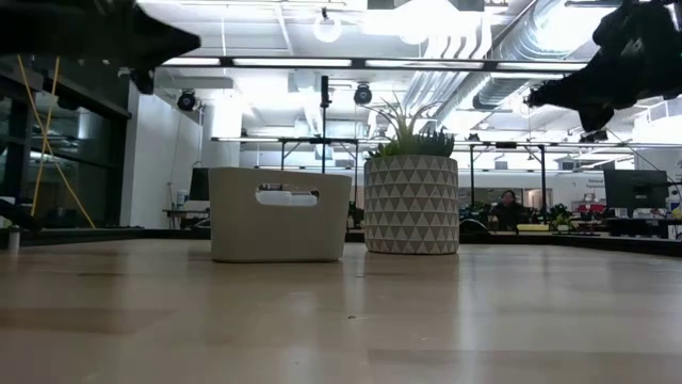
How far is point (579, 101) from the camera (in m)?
0.421
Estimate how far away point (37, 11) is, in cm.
37.1
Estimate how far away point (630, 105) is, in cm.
41.3
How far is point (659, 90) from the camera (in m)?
0.384
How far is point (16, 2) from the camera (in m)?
0.371
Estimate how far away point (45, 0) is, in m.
0.400
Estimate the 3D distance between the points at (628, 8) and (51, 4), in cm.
63.1
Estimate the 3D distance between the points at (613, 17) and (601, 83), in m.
0.079
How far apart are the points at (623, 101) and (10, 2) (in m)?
0.700
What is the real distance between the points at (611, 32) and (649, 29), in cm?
10.6
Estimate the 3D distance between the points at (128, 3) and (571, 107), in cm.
52.8
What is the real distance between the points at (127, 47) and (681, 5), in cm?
64.8
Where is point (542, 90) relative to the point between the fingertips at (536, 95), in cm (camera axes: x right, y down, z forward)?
0.4, -0.5, -0.7
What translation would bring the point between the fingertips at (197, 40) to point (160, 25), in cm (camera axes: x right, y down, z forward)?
-3.4, -0.7, -2.3
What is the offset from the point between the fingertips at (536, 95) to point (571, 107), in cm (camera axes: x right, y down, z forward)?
4.0, 1.6, -0.5
